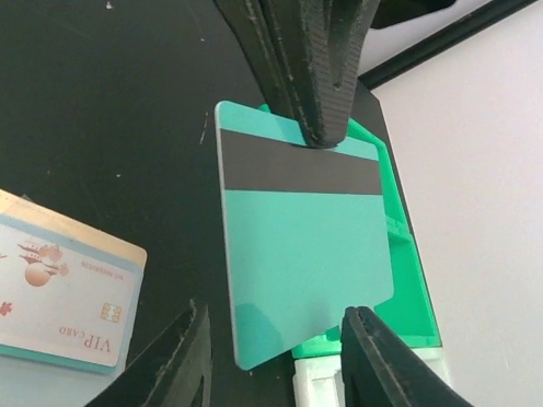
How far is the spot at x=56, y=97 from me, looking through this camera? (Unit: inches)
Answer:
11.0 inches
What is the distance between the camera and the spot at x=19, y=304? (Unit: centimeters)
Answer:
21.1 centimeters
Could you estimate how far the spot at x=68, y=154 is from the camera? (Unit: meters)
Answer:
0.271 meters
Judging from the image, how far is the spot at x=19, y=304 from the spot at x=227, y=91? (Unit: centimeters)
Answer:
29.8 centimeters
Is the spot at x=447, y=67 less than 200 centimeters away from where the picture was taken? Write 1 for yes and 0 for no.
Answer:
1
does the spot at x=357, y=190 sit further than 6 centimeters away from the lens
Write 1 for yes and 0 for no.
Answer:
1
